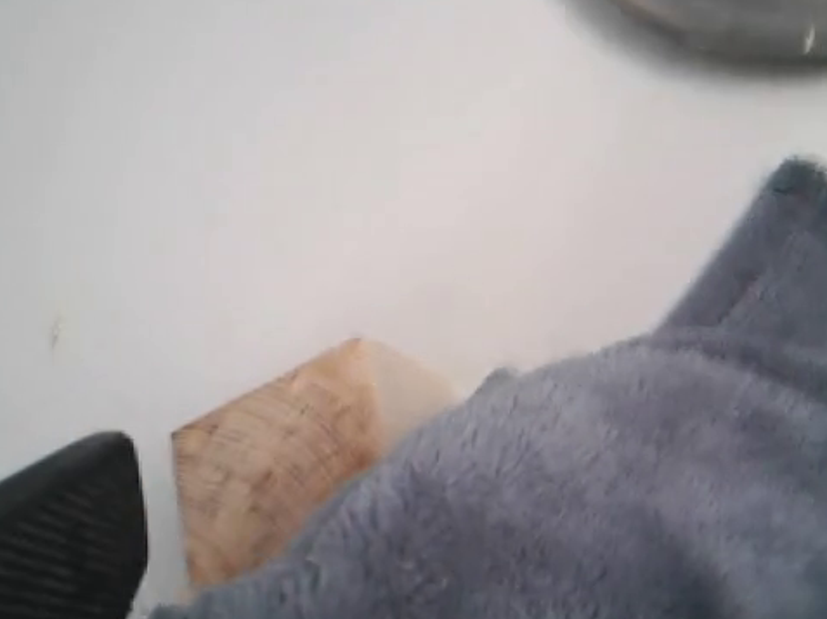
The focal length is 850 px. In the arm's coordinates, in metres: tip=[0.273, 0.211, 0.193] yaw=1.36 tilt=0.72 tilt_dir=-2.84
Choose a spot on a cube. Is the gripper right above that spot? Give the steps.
Cube: pixel (267, 451)
Spot straight below the gripper: (700, 535)
Error right in the image ≈ -0.130 m
Error up in the image ≈ 0.024 m
Image right, in the arm's axes = (cos(yaw), sin(yaw)) = (cos(1.36), sin(1.36)) = (0.209, 0.978)
Image up, in the arm's axes = (-sin(yaw), cos(yaw)) = (-0.978, 0.209)
Move = error right · image right + error up · image up = -0.130 · (0.209, 0.978) + 0.024 · (-0.978, 0.209) = (-0.051, -0.122) m
Goal = tip + move = (0.273, 0.211) + (-0.051, -0.122) = (0.222, 0.089) m
Length of the move = √((-0.051)² + (-0.122)²) = 0.132 m
Lined up (within 0.02 m)? 0.132 ≥ 0.02, so no
